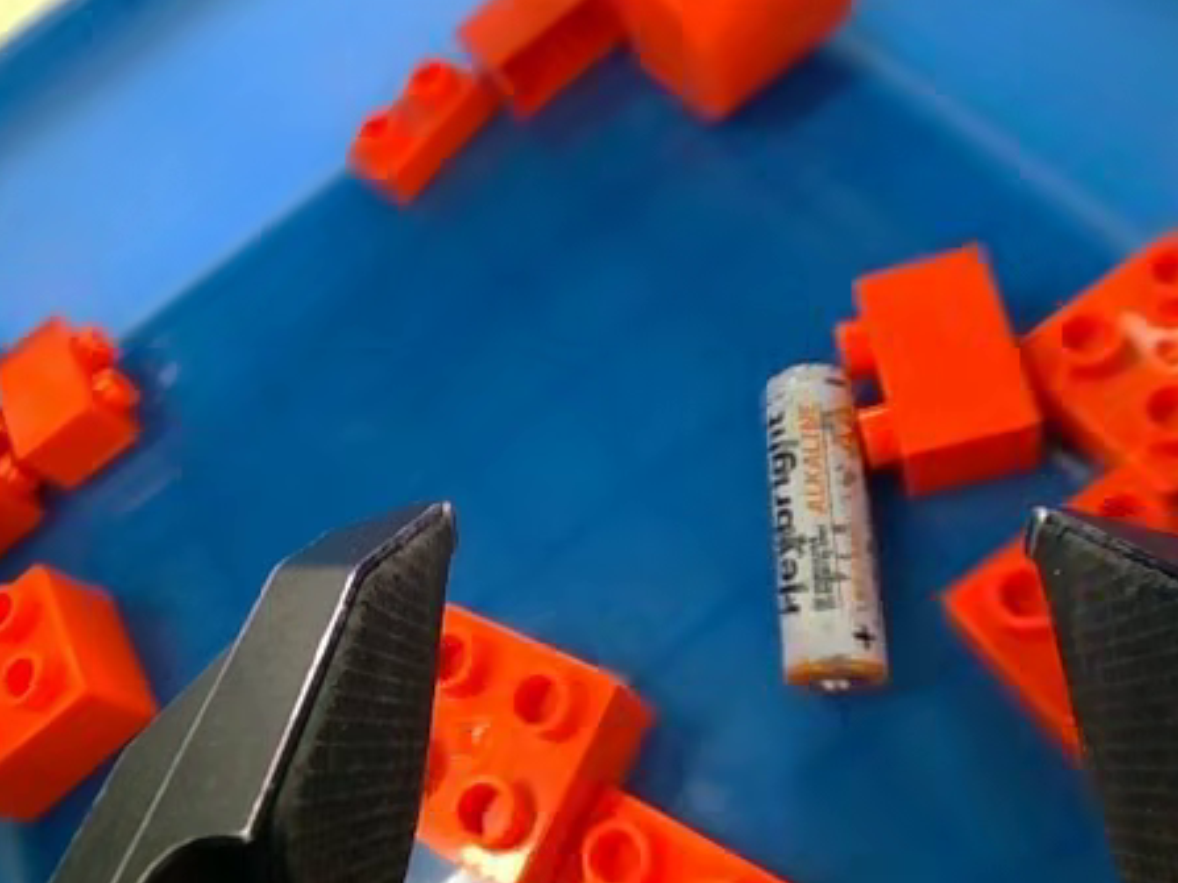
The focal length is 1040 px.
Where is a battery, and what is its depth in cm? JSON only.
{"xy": [823, 525], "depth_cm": 15.0}
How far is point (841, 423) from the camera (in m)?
0.158
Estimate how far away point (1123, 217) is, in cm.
16.4
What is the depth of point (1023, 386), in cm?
14.7
